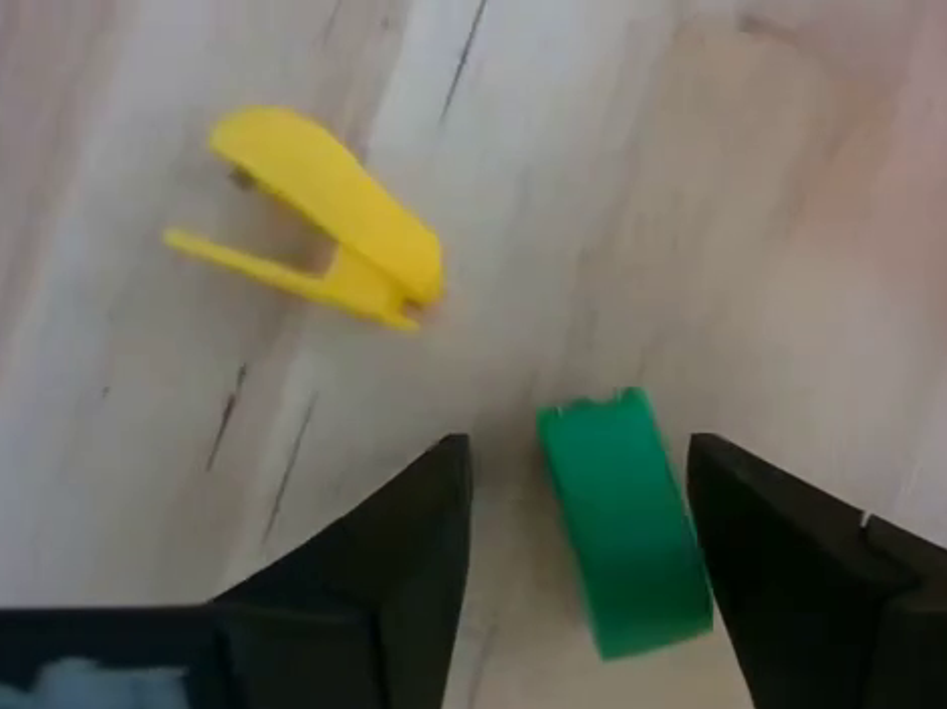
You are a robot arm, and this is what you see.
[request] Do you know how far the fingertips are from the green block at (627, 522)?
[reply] roughly 1.5 centimeters
